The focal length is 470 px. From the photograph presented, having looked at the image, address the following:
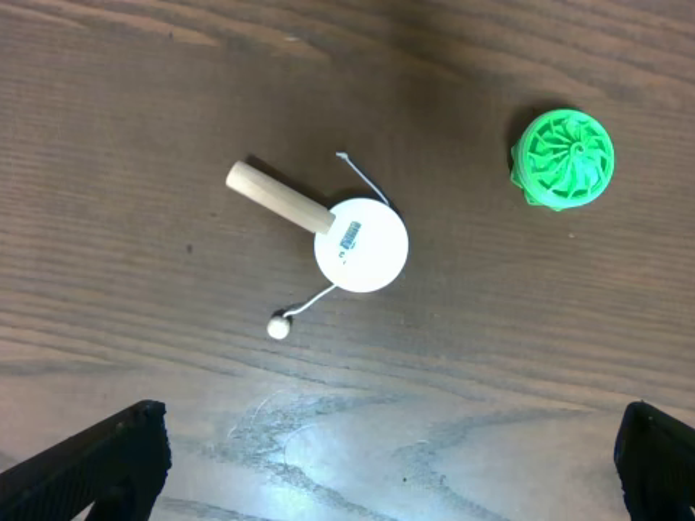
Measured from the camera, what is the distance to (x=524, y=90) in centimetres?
26.2

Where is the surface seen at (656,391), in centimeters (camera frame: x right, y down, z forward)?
(17.8, 7.5, 25.4)

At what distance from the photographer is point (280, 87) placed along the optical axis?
26.6 cm

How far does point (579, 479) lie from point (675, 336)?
0.099 meters

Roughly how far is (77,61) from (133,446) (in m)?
0.255

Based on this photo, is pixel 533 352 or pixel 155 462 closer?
pixel 155 462

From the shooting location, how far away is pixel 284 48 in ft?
0.876

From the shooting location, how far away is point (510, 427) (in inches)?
10.10

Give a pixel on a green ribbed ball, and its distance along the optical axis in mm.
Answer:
[565, 159], 234 mm

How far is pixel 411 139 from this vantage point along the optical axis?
263 millimetres

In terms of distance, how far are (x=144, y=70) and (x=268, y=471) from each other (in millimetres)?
231

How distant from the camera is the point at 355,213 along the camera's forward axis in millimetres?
252

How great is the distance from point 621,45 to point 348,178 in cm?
17.9

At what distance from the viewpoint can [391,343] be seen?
0.853 feet

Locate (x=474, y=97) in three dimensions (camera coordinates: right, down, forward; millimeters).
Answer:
(73, -93, 263)

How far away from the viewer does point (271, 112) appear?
266 mm

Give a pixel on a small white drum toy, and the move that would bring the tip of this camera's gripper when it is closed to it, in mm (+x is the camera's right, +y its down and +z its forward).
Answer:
[359,242], offset (0, -44, 157)

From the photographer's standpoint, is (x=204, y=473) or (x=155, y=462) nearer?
(x=155, y=462)
